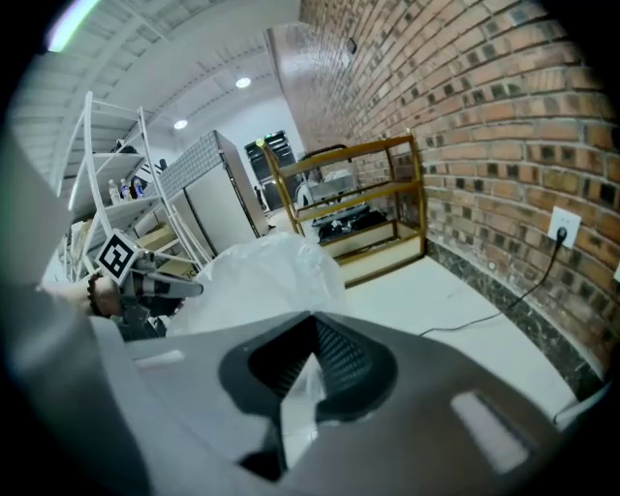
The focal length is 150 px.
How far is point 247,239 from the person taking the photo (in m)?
2.117

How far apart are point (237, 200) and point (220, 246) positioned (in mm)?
872

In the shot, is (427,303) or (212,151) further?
(212,151)

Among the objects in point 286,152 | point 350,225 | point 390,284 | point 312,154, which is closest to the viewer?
point 390,284

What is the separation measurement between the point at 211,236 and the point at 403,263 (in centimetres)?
258.1

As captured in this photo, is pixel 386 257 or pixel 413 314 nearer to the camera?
pixel 413 314

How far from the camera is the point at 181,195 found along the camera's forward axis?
1848mm

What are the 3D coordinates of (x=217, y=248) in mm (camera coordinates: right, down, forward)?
(-1583, 84, 2207)

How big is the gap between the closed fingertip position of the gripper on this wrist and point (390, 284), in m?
0.734

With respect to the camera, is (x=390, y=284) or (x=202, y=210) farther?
(x=202, y=210)

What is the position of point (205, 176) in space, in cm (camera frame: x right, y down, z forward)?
(-154.6, -97.8, 175.0)

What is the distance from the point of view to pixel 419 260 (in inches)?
29.35

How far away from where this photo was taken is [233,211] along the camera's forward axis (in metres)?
1.956

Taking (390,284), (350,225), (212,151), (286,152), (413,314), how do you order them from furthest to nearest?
(286,152) > (212,151) > (350,225) > (390,284) > (413,314)

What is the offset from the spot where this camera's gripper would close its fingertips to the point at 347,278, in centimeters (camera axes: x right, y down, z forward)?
(19.5, 13.1, 63.2)

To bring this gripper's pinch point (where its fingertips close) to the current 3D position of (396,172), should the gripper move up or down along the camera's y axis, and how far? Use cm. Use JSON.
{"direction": "up", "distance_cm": 50.8}

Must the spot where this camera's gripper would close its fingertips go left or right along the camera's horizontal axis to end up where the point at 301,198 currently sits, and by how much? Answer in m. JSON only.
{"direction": "left", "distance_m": 0.092}

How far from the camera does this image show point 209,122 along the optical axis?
155.06 inches

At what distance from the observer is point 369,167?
1134 millimetres

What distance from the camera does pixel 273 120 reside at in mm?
4151

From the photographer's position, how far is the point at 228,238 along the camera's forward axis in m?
2.129

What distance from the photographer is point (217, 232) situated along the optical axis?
210.0 centimetres

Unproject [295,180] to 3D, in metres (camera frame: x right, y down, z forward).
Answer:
(-0.529, -2.147, 4.728)

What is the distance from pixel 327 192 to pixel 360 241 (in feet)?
2.280

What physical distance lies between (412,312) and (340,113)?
1.738m

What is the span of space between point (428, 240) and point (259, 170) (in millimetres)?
5636

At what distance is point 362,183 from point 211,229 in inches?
89.58
